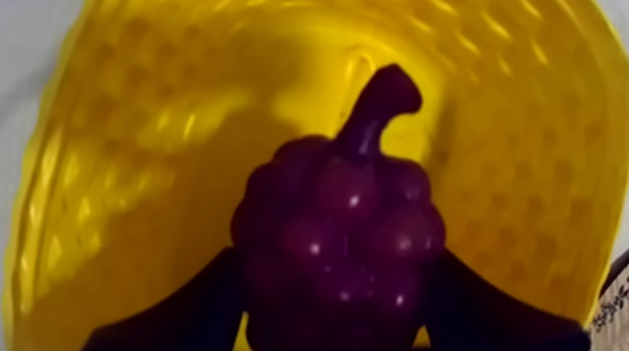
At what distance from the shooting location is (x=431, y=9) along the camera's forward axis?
0.173 m

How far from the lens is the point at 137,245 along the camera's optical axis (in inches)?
6.73

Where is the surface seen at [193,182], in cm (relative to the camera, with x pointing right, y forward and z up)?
(-6.4, 20.1, -0.3)

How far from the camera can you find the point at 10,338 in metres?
0.092

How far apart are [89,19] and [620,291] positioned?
0.342 meters

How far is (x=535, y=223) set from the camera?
14.4 cm

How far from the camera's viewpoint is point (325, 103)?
210 millimetres

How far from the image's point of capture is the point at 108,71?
0.398 ft

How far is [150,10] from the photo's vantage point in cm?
12.8

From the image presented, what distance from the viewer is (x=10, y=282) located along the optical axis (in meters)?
0.095

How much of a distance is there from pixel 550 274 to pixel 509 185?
0.053 meters

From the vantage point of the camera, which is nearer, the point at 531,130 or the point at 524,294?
the point at 524,294

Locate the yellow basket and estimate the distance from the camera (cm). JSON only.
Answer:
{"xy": [115, 139], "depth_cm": 14.0}

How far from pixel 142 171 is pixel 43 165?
6.2cm

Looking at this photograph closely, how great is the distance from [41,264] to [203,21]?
4.83 inches

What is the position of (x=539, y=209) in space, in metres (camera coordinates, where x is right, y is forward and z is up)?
(0.094, 0.144, -0.014)

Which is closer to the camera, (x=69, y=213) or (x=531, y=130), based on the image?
(x=69, y=213)

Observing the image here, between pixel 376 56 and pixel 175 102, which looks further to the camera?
pixel 376 56
